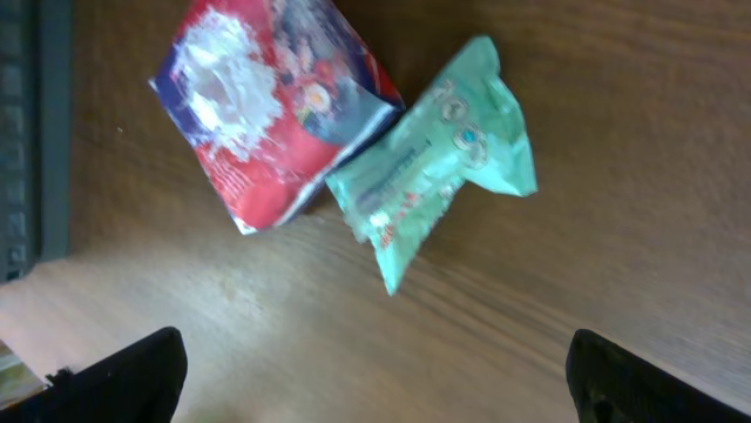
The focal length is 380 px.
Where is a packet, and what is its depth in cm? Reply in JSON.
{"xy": [458, 141], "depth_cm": 16.7}
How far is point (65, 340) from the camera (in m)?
0.492
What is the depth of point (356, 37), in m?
0.205
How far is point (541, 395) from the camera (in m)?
0.214
